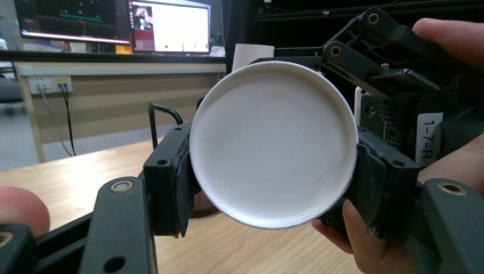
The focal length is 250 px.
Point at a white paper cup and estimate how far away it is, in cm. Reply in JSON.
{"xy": [274, 145], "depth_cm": 8.9}
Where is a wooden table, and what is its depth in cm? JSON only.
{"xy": [69, 183], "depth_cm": 34.8}
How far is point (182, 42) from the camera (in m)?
1.95
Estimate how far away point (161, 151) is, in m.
0.08
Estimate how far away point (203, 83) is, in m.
1.84
